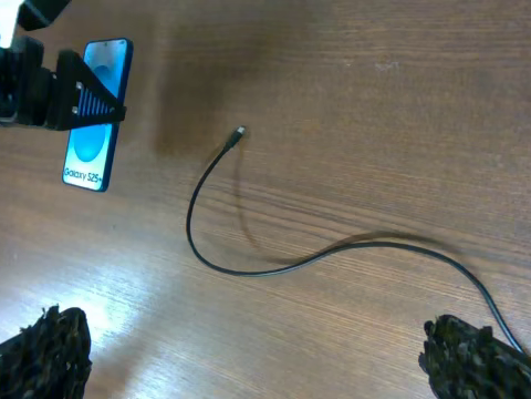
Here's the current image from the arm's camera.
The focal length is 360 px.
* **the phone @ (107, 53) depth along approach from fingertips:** 32 cm.
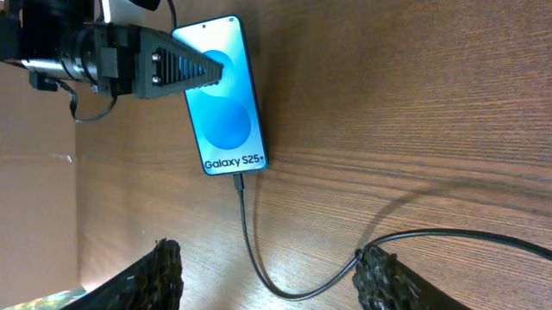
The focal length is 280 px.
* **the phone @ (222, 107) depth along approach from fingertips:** 21 cm.
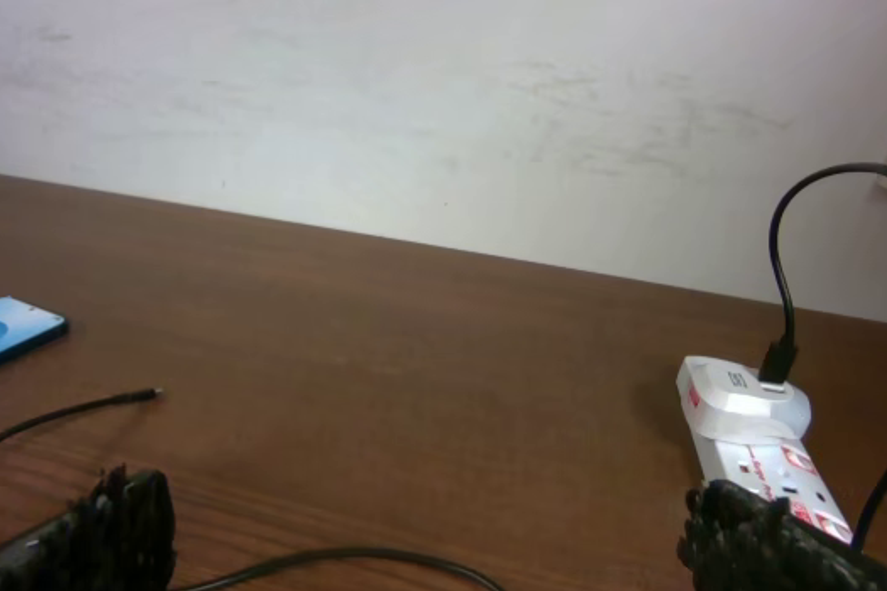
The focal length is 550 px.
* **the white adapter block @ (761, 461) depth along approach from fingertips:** 19 cm.
